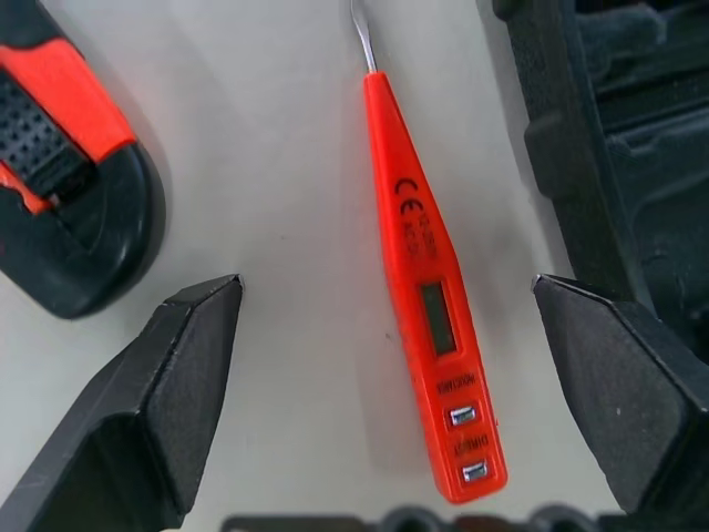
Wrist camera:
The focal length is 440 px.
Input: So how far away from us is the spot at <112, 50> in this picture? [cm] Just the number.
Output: 9.2
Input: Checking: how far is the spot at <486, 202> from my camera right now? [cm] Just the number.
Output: 11.2
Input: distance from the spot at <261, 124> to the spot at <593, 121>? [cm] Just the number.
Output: 7.1
